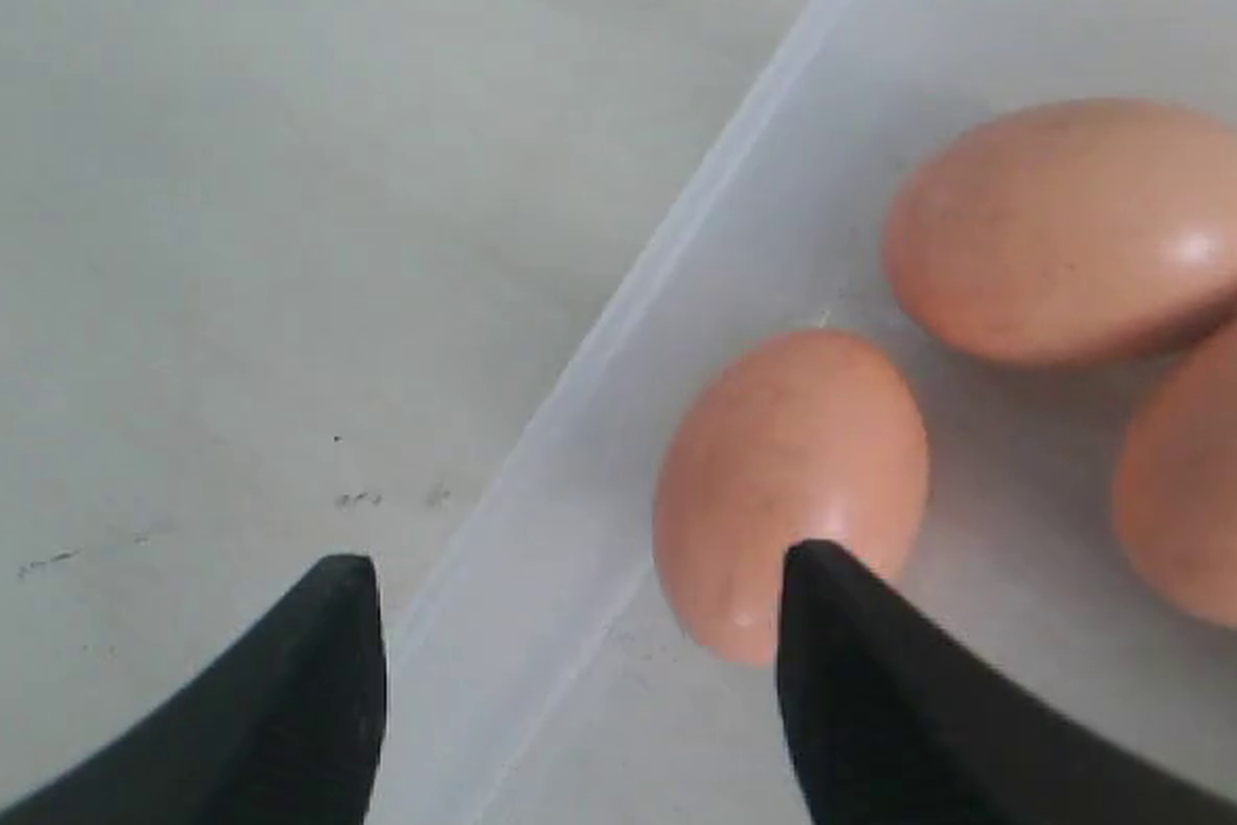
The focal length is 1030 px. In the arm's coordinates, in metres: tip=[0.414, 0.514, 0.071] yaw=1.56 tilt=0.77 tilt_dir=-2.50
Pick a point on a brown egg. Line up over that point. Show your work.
Brown egg: pixel (797, 491)
Where the gripper would land: (729, 618)
Gap right in the picture ≈ 0.013 m
Gap up in the picture ≈ 0.019 m
Picture right, in the arm's axes = (cos(yaw), sin(yaw)) = (cos(1.56), sin(1.56)) = (0.011, 1.000)
Picture up, in the arm's axes = (-sin(yaw), cos(yaw)) = (-1.000, 0.011)
Move = gap right · picture right + gap up · picture up = 0.013 · (0.011, 1.000) + 0.019 · (-1.000, 0.011) = (-0.019, 0.013) m
New position = tip + move = (0.414, 0.514) + (-0.019, 0.013) = (0.395, 0.527) m
Length of the move = √((-0.019)² + 0.013²) = 0.023 m
Lined up before the move (within 0.02 m)? 0.023 ≥ 0.02, so no
